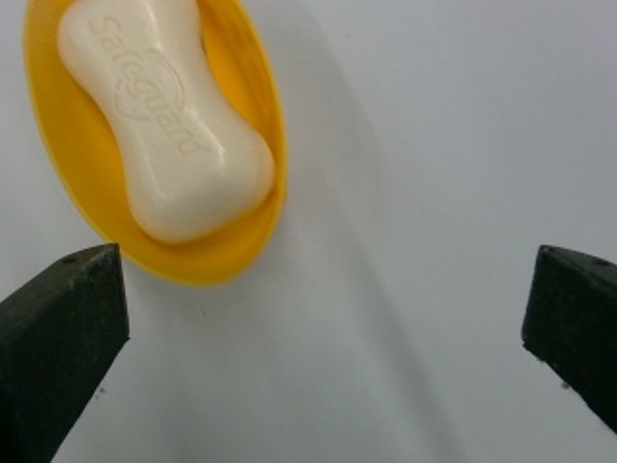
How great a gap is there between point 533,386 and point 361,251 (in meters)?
0.095

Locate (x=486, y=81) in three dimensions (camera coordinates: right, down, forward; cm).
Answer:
(8.3, -6.9, 19.8)

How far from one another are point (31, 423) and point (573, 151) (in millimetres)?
223

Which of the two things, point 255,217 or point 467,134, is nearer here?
point 255,217

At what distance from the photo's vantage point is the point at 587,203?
196 millimetres

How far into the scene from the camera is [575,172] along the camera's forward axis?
7.76 inches

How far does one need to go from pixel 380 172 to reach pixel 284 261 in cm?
5.9

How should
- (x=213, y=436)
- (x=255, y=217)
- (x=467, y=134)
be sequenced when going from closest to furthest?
(x=255, y=217) → (x=213, y=436) → (x=467, y=134)

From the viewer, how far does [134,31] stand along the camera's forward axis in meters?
0.140

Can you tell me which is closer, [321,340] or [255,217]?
[255,217]

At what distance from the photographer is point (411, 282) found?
0.614 ft

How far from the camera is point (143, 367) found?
0.576ft

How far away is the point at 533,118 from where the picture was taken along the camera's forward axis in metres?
0.198

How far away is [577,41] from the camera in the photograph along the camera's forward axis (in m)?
0.203

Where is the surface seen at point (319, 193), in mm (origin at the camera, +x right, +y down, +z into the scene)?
(4, -17, 188)

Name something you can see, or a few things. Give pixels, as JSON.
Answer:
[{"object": "shallow yellow dish", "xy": [85, 174]}]

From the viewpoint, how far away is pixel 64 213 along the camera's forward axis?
179 millimetres

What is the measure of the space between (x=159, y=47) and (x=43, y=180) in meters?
0.087
